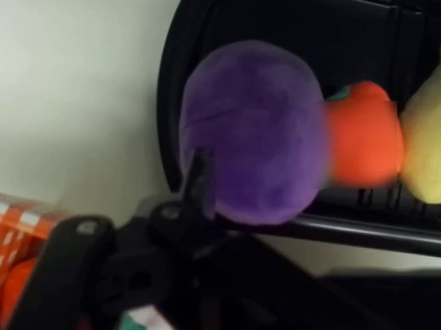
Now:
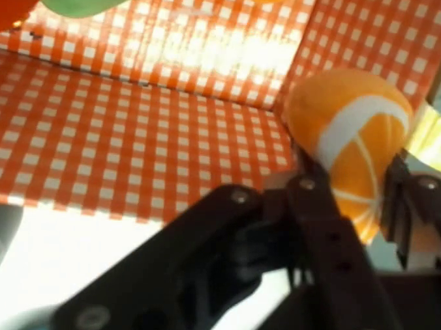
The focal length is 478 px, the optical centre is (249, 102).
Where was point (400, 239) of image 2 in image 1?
on the gripper
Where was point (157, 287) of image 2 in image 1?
on the gripper
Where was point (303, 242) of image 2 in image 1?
on the gripper
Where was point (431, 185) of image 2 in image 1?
on the gripper
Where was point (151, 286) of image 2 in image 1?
on the gripper
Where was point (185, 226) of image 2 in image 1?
on the gripper
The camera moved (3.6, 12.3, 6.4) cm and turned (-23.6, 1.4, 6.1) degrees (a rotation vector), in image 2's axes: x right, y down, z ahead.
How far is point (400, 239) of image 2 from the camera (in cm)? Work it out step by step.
In image 1: it moves with the camera, so can't triangulate
Depth ≈ 13.3 cm
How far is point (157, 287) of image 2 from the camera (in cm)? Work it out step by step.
In image 1: it moves with the camera, so can't triangulate
Depth ≈ 9.0 cm
